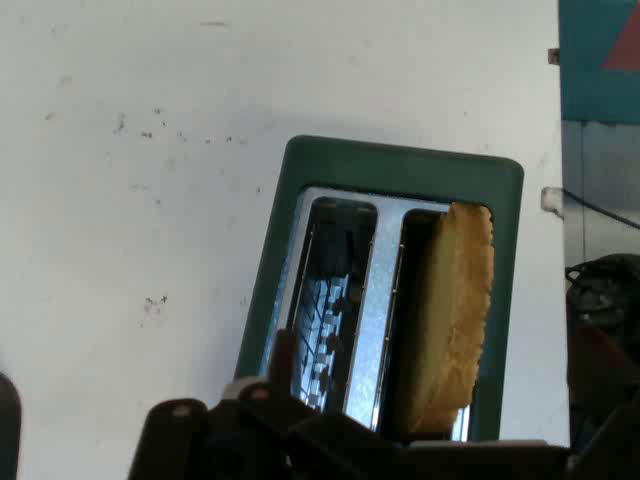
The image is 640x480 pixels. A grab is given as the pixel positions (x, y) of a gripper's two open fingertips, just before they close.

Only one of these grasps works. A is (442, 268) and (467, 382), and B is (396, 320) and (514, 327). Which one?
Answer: B

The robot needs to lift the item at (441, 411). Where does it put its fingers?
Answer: [[407, 308], [505, 328]]

